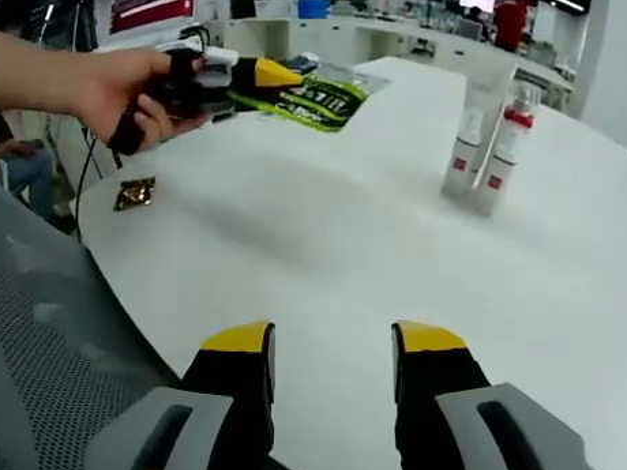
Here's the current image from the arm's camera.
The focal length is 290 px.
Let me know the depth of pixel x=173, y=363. Roughly 19.5 centimetres from the viewpoint.
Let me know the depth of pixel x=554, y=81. Roughly 138.4 centimetres from the viewpoint.
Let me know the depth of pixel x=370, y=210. Roughly 32.2 centimetres from the viewpoint.
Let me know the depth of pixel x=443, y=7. Roughly 352.2 centimetres from the viewpoint.
